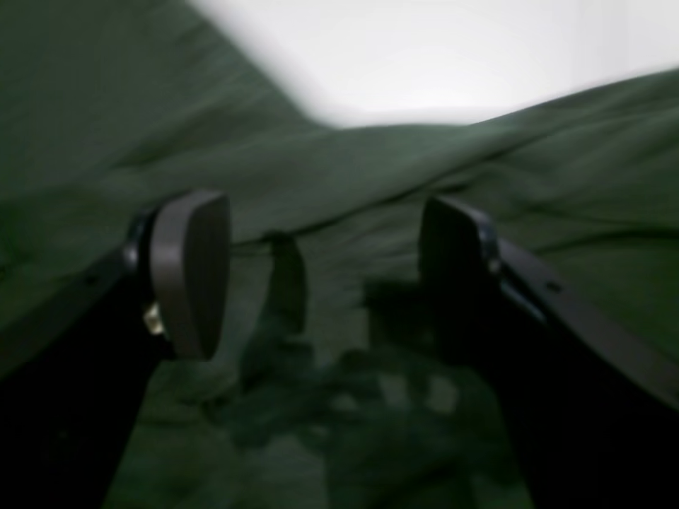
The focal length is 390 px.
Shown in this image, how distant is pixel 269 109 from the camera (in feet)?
0.629

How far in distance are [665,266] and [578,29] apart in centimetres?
10.3

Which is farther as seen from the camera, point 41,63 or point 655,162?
point 41,63

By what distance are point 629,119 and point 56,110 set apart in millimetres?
291

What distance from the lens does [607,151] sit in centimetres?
16.2

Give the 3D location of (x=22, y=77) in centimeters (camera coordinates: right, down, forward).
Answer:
(-19.1, -10.7, 22.3)

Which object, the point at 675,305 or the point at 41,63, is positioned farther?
the point at 41,63

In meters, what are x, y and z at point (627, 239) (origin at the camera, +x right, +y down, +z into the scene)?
(0.115, -0.006, 0.160)

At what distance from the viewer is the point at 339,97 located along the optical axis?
0.605 ft

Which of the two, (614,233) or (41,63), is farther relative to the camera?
(41,63)

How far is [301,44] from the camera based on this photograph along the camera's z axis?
7.35 inches

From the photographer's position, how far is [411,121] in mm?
178

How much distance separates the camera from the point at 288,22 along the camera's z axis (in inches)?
7.38

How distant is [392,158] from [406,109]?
0.026 meters

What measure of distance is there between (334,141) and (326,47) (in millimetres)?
46

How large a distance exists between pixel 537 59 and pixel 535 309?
140mm

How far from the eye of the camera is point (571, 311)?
0.221 feet

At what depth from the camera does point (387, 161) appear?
17.0 cm

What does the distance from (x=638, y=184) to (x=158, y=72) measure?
0.765 ft

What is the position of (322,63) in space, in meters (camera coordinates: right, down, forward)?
(-0.008, -0.091, 0.185)

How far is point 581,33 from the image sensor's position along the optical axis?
0.162m
